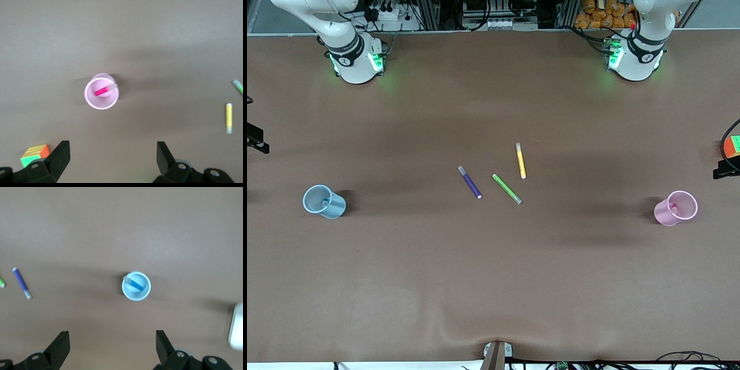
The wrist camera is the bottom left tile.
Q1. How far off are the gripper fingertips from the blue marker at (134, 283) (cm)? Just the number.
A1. 33.2

